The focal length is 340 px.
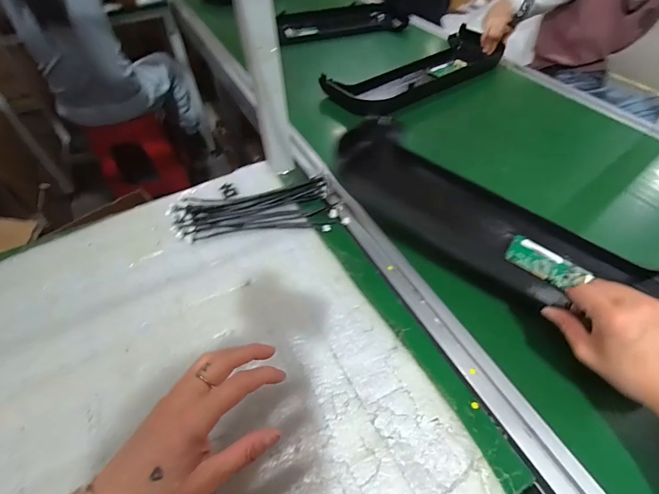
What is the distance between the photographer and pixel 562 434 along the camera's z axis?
1.236 ft

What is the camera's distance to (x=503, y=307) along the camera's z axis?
437 mm

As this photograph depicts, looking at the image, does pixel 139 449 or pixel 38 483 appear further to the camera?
pixel 38 483

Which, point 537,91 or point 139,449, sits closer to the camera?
point 139,449

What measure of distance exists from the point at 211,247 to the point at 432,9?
5.594ft

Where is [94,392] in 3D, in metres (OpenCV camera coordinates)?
(-0.261, 0.161, 0.380)

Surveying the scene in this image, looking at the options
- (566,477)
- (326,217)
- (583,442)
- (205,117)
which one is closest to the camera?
(566,477)

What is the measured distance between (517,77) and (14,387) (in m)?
1.121

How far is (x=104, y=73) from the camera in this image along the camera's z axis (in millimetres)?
1293

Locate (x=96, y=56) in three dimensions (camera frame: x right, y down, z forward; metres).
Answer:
(-0.848, -0.693, 1.247)

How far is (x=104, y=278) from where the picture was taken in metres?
0.477

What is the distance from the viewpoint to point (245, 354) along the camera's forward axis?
11.37 inches

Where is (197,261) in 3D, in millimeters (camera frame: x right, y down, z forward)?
(-190, 21, 492)

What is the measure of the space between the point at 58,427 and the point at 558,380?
548 millimetres

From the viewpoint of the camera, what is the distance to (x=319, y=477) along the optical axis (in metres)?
0.324

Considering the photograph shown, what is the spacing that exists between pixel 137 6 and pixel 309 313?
167.4 centimetres

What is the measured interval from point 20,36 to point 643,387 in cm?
190.3

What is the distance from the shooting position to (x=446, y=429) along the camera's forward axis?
13.64 inches

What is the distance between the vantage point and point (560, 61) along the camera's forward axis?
3.759ft

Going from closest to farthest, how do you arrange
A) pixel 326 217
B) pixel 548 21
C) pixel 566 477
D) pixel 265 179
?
pixel 566 477 < pixel 326 217 < pixel 265 179 < pixel 548 21

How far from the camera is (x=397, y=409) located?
362mm

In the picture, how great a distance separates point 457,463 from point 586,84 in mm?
1301

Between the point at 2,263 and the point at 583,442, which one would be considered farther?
the point at 2,263
